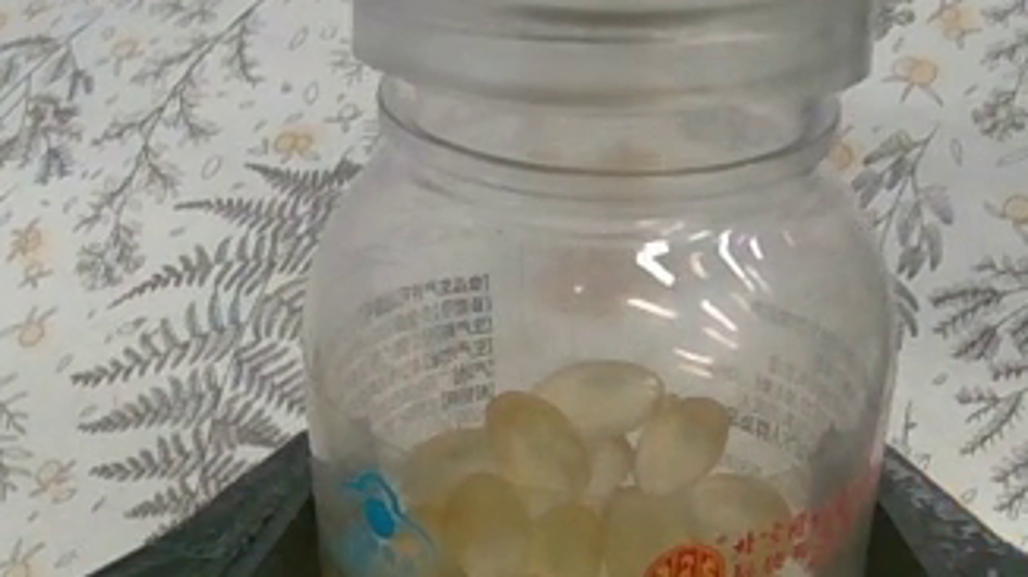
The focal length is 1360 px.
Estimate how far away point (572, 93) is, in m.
0.089
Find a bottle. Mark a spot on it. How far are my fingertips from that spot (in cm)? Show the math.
Where the fingertips would meet: at (588, 466), depth ≈ 14.9 cm
Bottle: at (597, 294), depth ≈ 9.4 cm
Forward = object depth - fingertip depth = 9.4 - 14.9 = -5.5 cm
Right of the fingertips ≈ 0.1 cm
Down from the fingertips ≈ -1.9 cm
Total distance = sqrt(forward^2 + right^2 + down^2) = sqrt((-5.5)^2 + 0.1^2 + (-1.9)^2) = 5.8 cm
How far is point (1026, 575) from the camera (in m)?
0.104
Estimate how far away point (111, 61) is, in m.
0.517
